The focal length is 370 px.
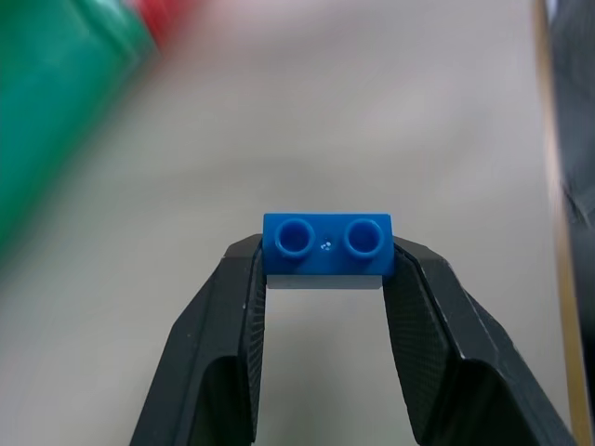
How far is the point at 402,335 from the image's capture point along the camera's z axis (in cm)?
8.5

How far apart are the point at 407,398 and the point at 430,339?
0.021 meters

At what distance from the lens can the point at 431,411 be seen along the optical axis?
6.6 cm

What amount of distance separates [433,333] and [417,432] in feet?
0.074

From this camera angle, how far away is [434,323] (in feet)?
0.210

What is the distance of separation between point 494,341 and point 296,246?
0.150ft

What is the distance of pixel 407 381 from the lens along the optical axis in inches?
3.11

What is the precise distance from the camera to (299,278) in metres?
0.090

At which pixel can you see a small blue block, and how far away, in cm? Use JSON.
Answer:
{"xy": [326, 246], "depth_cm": 8.8}

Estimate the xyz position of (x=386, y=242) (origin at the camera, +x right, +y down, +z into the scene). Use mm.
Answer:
(21, 4, 87)

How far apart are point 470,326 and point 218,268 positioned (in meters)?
0.050

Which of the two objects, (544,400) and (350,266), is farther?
(350,266)

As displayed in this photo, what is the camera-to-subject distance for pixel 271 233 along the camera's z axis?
0.090 m

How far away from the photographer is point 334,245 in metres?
0.088

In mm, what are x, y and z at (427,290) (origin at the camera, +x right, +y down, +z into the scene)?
(25, 13, 71)

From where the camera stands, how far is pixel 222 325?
6.4cm
